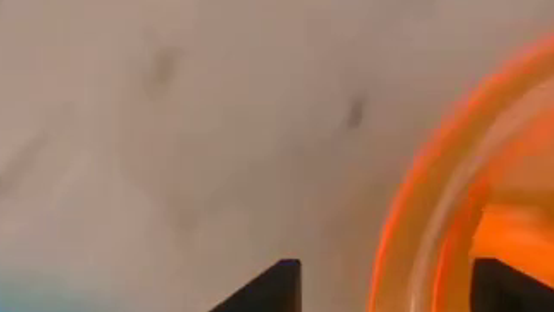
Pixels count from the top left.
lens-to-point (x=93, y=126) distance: 16 cm.
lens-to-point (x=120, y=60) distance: 15 cm.
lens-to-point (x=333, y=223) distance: 15 cm.
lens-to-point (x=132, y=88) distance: 15 cm.
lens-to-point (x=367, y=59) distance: 14 cm.
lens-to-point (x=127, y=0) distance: 15 cm.
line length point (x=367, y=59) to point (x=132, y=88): 6 cm.
